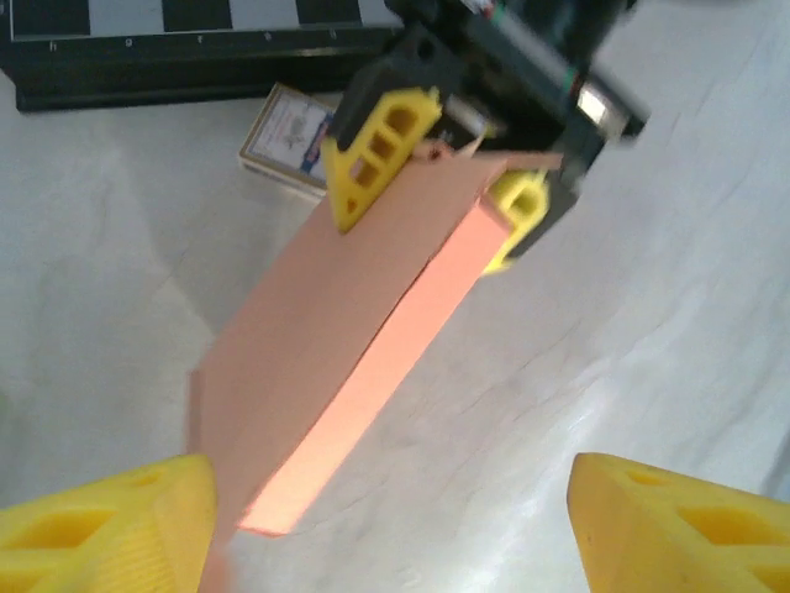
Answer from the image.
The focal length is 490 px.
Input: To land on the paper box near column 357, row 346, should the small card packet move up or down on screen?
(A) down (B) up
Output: A
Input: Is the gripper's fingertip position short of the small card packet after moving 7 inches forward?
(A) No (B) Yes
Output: B
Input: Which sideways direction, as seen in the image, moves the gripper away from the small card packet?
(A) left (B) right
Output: B
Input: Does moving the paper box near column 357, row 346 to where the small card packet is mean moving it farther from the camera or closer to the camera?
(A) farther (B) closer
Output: A
